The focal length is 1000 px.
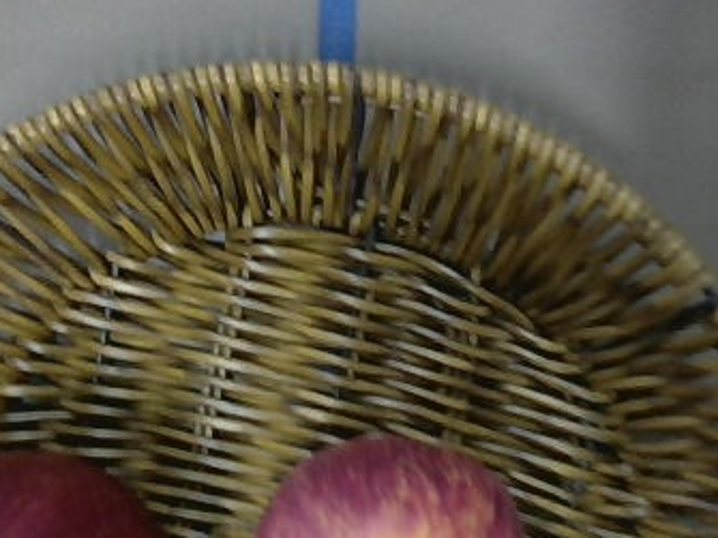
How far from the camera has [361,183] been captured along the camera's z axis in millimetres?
263

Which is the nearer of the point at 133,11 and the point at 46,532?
the point at 46,532

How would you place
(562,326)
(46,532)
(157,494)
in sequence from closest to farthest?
(46,532) → (562,326) → (157,494)

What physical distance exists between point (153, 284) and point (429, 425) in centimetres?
8.7

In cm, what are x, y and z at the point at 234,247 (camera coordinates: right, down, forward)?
(-3.4, -0.6, 28.0)

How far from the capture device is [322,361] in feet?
0.91

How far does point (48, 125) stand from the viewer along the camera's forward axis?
0.24m

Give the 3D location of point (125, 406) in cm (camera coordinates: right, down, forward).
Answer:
(-6.6, 3.9, 28.4)

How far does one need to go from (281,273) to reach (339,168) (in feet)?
0.12

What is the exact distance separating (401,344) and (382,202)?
4.0 centimetres

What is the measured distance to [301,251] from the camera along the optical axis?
0.28 meters

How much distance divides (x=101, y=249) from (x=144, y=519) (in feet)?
0.25

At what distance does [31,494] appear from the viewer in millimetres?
230

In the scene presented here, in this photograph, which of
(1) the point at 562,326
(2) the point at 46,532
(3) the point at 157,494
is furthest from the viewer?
(3) the point at 157,494

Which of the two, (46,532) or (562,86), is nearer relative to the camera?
(46,532)

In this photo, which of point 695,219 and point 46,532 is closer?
point 46,532

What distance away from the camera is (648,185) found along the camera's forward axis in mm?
269

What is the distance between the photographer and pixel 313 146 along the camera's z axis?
0.830ft

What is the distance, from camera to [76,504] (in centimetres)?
23.4

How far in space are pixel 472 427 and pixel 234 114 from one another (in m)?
0.11

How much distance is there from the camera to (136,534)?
0.24 m

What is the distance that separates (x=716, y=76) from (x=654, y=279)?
0.07m

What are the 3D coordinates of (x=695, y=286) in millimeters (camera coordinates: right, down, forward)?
(77, 4, 226)
